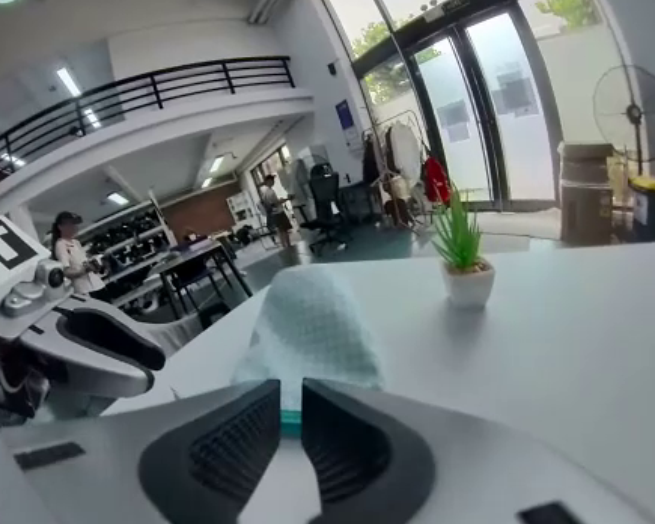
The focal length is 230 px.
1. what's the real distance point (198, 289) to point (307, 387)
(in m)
3.66 m
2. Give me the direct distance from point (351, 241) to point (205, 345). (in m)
3.07 m
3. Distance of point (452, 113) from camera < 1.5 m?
no
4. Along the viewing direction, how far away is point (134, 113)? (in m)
2.35 m
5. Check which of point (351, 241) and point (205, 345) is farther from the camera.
point (351, 241)
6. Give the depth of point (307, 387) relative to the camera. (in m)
0.09 m
